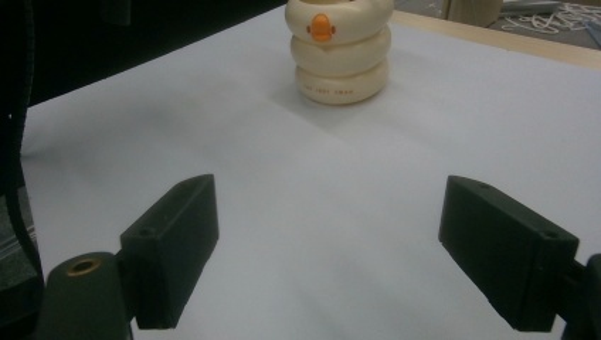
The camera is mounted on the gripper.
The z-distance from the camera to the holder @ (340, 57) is 281 mm.
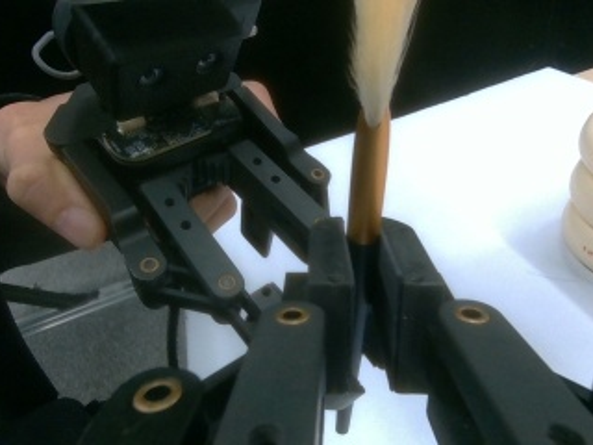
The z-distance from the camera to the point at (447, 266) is 290 mm.
